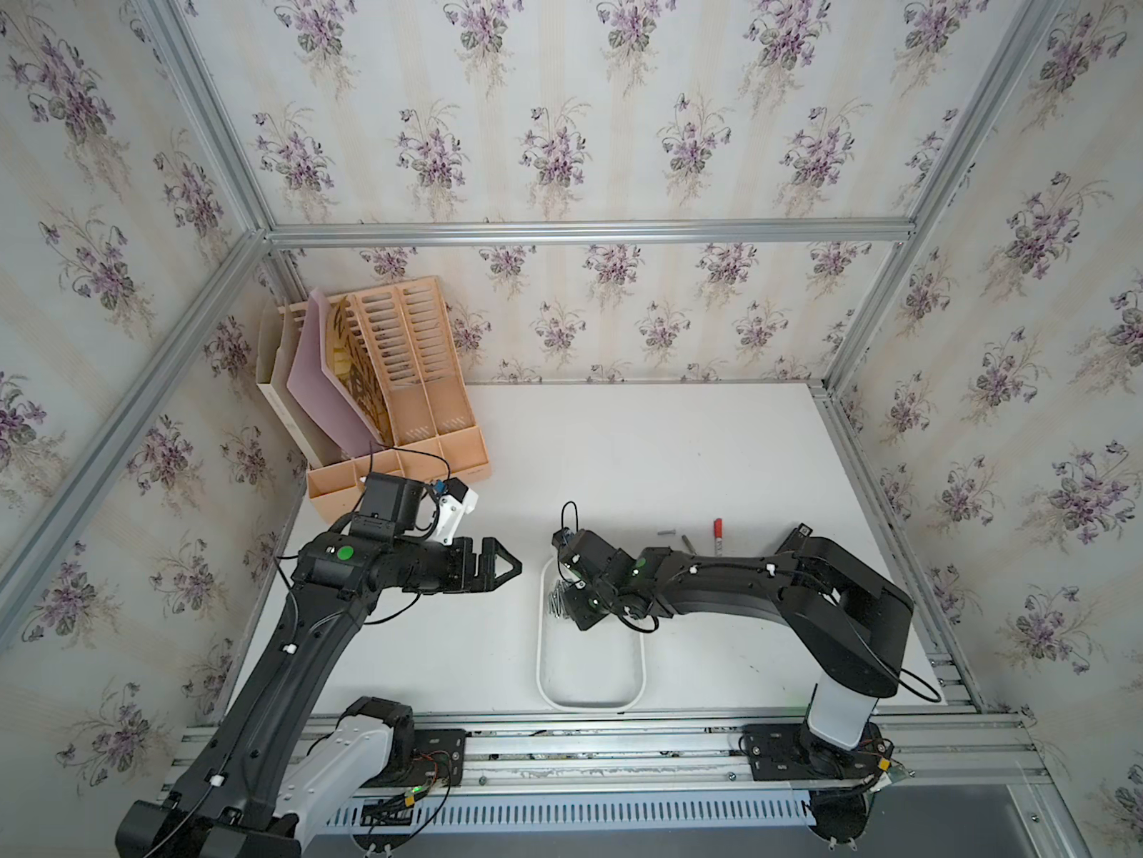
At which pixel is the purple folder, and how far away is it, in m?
(312, 385), 0.860 m
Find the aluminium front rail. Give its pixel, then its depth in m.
(678, 754), 0.763 m
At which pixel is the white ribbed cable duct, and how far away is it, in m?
(724, 811), 0.714 m
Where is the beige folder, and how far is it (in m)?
(276, 357), 0.840 m
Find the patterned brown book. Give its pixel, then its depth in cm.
(351, 363), 99.4 cm
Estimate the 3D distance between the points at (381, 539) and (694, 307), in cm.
83.3
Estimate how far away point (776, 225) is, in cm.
96.2
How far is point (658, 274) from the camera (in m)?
1.076
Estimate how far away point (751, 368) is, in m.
1.251
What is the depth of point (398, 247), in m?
1.023
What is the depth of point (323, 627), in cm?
46.3
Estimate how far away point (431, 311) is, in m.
1.079
